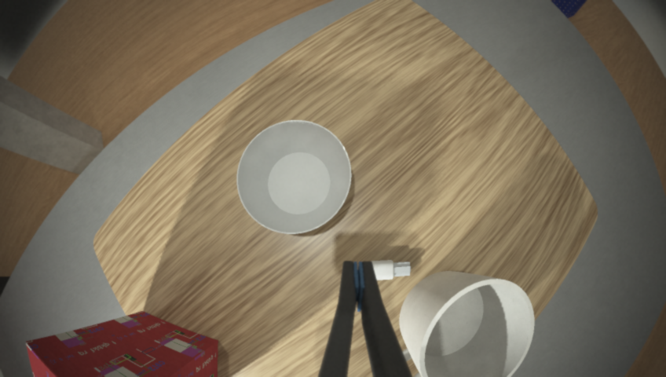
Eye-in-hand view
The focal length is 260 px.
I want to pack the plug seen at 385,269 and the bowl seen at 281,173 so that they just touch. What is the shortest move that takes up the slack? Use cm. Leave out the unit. 5.3
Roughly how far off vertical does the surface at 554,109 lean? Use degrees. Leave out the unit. 90
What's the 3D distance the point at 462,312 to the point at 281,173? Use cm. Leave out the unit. 21.0
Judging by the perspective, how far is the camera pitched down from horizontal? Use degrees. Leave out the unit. 79
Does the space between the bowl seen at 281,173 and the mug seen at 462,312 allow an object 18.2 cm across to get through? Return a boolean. False
